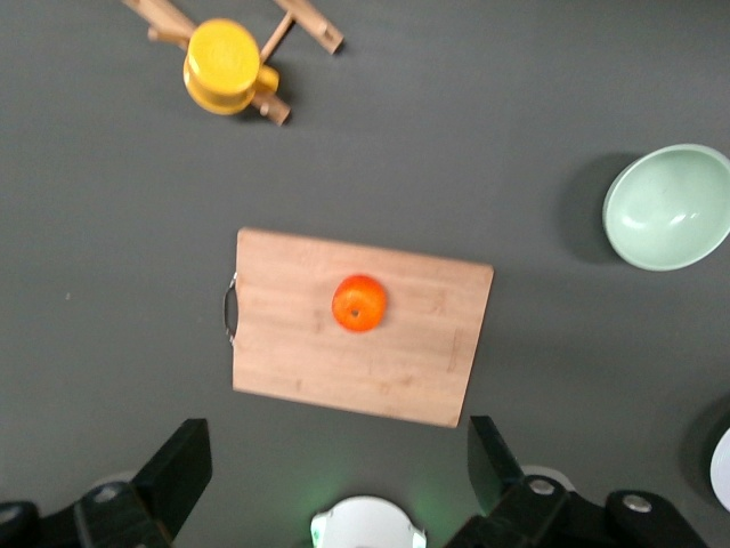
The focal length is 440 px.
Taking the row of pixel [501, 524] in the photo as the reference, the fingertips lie above it.
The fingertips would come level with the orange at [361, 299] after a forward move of 363 mm.
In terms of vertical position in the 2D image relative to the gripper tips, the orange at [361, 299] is further up.
